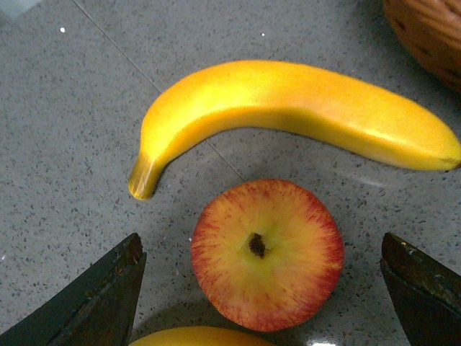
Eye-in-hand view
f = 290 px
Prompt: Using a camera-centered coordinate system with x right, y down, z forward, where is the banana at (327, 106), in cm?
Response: (5.2, -3.8, 15.5)

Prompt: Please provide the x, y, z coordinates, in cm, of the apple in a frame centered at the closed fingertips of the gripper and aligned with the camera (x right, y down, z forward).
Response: (0.6, 0.6, 0.9)

